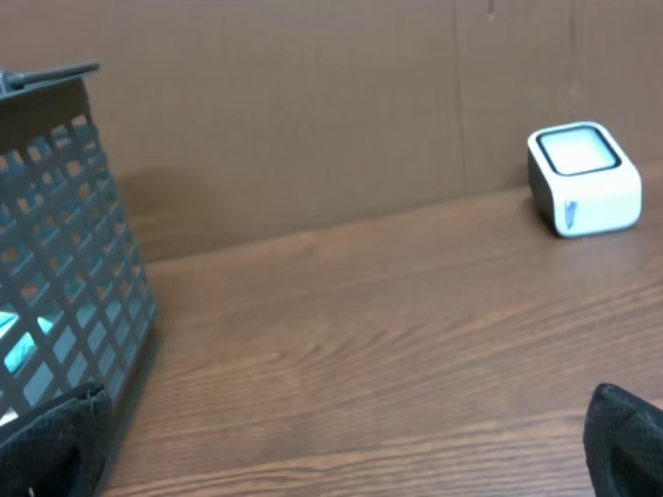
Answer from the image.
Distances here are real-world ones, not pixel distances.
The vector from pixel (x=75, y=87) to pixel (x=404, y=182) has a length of 41.2 cm.
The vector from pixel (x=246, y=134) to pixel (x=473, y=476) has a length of 48.9 cm.
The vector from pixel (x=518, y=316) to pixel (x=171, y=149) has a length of 48.9 cm.
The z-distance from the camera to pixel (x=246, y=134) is 60.9 cm.
